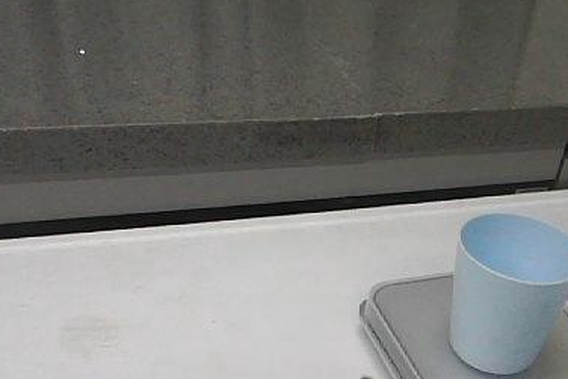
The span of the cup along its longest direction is 10.0 centimetres.
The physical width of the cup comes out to 6.5 centimetres.
